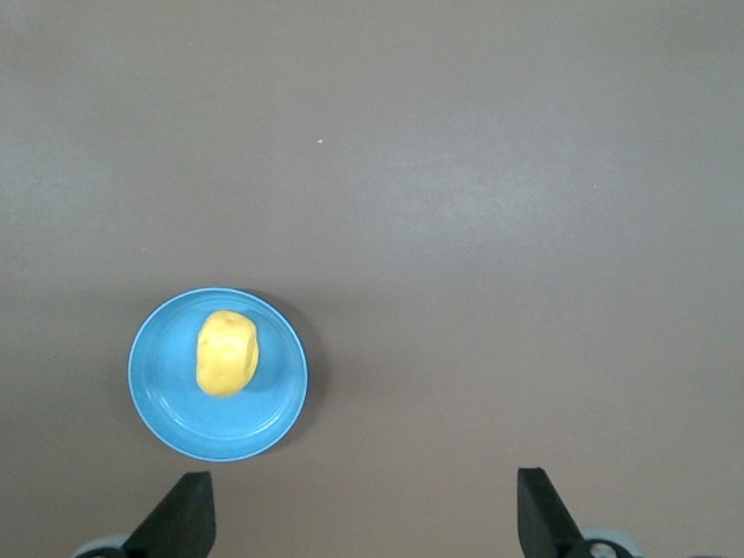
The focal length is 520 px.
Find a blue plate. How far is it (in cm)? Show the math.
Position in the image: (217, 429)
Edges: (155, 312), (280, 437)
Apparent size = √((280 - 155)² + (437 - 312)²) = 177 px
Actual size ≈ 19.7 cm
Depth = focal length × actual size / apparent size = 520 × 19.7 / 177 = 57.9 cm
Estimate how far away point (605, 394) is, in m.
0.611
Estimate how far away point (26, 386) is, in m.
0.589
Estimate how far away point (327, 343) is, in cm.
59.4
